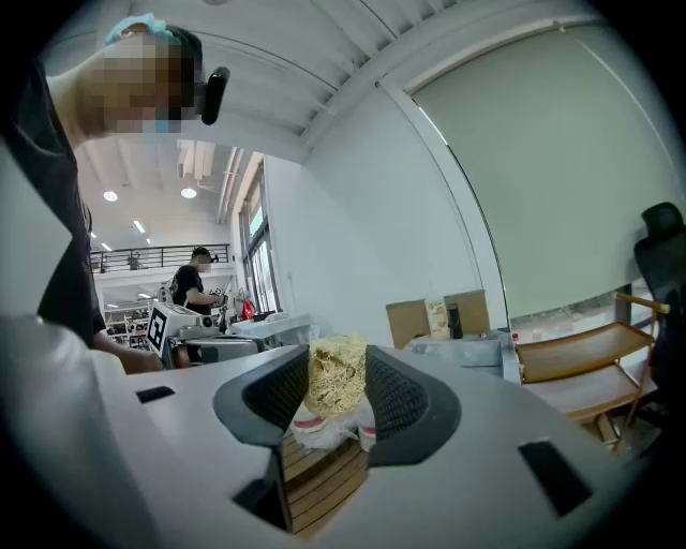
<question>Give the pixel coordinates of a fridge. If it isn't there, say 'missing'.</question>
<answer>missing</answer>
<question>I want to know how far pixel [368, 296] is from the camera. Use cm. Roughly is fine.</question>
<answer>120</answer>
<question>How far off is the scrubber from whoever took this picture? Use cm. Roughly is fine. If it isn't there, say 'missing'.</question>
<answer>10</answer>
